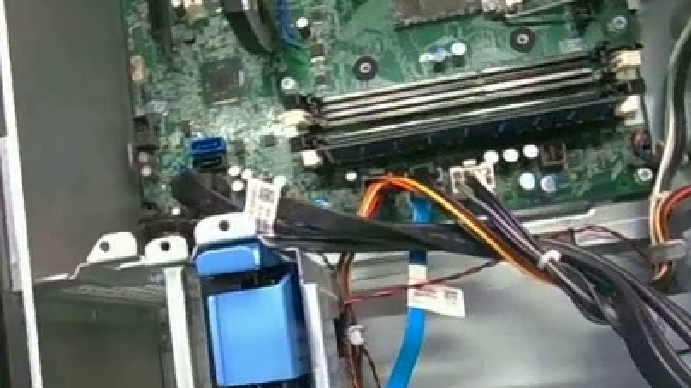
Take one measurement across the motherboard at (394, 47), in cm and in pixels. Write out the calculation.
Real size ≈ 24.8 cm
Endpoints: (129, 47), (635, 47)
Apparent size = 635 - 129 = 506 px
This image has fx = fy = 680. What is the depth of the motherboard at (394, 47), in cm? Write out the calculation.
Depth = focal length × real size / apparent size = 680 × 24.8 / 506 = 33.3 cm
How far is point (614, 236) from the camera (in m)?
0.316
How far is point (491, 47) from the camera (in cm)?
32.4
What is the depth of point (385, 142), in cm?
30.3
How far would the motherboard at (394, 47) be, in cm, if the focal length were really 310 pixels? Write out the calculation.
Depth = focal length × real size / apparent size = 310 × 24.8 / 506 = 15.2 cm
